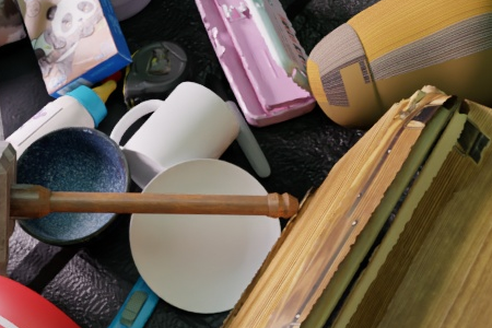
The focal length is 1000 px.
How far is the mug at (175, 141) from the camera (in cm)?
94.7
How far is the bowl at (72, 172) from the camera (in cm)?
92.0
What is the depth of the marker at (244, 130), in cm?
97.9
